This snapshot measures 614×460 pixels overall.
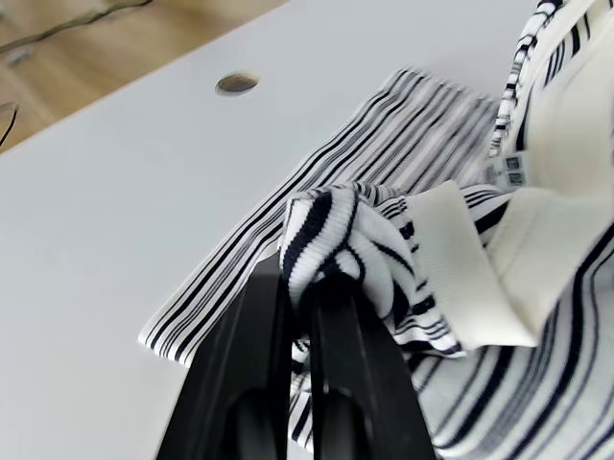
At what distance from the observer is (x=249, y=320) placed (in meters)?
0.06

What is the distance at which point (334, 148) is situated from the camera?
0.827 ft

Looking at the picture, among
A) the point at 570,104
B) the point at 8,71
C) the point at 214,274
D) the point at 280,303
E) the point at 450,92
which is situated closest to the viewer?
the point at 280,303

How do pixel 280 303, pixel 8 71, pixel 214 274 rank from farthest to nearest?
1. pixel 8 71
2. pixel 214 274
3. pixel 280 303

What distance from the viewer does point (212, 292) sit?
0.611 ft

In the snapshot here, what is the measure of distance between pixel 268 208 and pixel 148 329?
0.11 metres

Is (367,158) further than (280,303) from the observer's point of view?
Yes

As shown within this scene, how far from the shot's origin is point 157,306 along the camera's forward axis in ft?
0.61

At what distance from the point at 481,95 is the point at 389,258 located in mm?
279

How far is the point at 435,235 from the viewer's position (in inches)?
3.94

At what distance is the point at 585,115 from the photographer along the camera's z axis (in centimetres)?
13.4

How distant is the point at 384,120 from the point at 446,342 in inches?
8.84

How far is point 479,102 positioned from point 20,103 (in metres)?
0.58

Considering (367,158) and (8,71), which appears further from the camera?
(8,71)

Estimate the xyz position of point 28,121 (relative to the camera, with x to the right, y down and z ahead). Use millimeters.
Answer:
(-358, -159, 363)

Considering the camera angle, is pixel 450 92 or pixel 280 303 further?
pixel 450 92

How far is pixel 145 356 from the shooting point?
0.17 metres

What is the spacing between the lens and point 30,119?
366 millimetres

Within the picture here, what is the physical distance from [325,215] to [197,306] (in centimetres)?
14.3

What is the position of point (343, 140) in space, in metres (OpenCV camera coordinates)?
(0.030, -0.093, 0.255)

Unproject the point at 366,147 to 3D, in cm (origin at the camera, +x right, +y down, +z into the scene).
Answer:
(4.9, -8.4, 24.7)

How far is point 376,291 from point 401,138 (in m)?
0.22

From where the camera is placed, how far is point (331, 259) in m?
0.07
